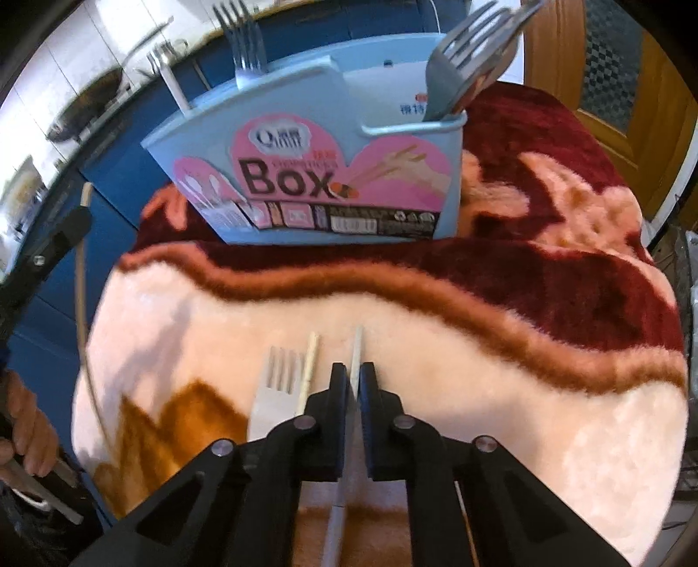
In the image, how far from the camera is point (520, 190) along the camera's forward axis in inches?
6.12

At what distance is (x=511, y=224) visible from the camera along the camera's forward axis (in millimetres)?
158

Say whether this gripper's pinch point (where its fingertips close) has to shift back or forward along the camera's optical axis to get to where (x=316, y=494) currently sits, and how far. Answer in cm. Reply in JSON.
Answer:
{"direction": "back", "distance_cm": 2.5}

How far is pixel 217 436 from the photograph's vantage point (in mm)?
129

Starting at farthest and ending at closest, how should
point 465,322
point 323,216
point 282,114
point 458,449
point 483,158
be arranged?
1. point 483,158
2. point 323,216
3. point 465,322
4. point 282,114
5. point 458,449

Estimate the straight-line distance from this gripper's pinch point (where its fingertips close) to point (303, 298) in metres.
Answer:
0.053

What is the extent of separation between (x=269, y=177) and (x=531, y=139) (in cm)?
23.1

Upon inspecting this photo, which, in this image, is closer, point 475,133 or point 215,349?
point 215,349

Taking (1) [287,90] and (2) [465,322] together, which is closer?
(1) [287,90]

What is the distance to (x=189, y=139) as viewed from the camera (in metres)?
0.106

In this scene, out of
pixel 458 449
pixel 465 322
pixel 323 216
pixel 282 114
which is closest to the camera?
pixel 458 449

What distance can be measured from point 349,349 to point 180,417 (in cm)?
12.5

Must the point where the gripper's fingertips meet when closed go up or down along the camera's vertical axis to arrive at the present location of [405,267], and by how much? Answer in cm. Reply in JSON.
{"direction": "up", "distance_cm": 5.6}

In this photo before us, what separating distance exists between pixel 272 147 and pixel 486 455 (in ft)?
0.485

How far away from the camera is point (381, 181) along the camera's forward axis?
0.120 metres

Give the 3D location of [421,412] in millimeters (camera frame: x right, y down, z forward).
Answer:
(32, 50, 111)

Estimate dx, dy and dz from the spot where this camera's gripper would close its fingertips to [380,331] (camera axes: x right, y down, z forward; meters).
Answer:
(0.014, -0.022, 0.004)

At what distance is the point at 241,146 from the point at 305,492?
0.173 metres

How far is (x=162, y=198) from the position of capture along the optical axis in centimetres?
28.5

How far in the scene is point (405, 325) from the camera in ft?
0.429

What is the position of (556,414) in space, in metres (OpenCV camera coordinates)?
(0.098, 0.053, 0.090)

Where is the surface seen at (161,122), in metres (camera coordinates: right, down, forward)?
(-0.456, -0.436, 0.412)

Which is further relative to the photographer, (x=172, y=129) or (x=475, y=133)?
(x=475, y=133)

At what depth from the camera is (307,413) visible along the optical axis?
3.45 inches

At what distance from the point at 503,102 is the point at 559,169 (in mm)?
139

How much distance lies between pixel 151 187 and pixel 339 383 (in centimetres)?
73.0

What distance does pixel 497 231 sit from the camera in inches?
6.27
